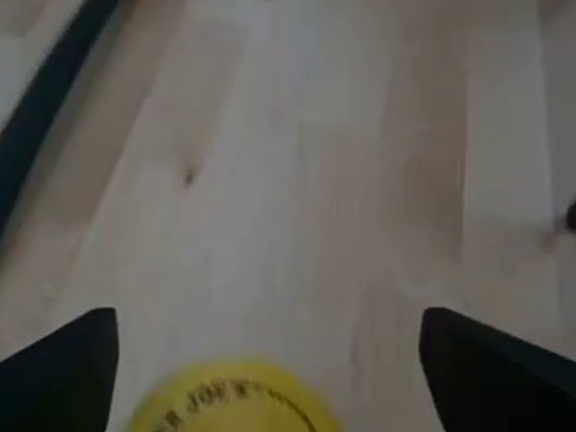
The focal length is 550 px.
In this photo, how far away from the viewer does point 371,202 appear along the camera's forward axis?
278 mm

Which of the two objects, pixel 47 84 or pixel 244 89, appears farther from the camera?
pixel 244 89

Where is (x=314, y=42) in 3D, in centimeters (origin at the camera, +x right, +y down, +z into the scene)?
(1.5, -10.4, 33.8)

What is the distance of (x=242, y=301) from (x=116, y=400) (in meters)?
0.067

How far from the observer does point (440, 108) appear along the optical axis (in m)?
0.318

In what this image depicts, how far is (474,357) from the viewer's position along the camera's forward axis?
9.1 cm

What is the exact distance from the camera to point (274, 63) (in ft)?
1.066

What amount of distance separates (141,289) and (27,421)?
0.177 meters

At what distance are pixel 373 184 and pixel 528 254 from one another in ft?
0.257

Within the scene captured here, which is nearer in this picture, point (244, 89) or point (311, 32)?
point (244, 89)

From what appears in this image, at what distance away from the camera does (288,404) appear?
0.712 feet

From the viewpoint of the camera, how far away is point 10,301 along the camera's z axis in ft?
0.742

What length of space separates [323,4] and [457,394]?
311mm

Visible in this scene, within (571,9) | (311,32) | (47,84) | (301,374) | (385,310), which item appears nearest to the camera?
(301,374)

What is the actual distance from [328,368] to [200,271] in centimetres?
7.0

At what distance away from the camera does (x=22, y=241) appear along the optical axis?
0.243m

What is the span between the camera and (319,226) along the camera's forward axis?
267 mm

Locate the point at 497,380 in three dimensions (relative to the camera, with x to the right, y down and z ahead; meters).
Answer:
(0.031, 0.025, 0.085)

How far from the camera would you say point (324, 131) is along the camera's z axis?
30.0cm

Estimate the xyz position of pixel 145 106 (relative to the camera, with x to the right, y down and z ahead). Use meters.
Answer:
(-0.079, -0.060, 0.296)

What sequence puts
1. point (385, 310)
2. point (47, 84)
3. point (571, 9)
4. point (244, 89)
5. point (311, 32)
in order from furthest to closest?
point (571, 9) > point (311, 32) > point (244, 89) > point (47, 84) > point (385, 310)

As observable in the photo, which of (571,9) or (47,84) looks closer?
(47,84)

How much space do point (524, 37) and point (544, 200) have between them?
0.124 metres
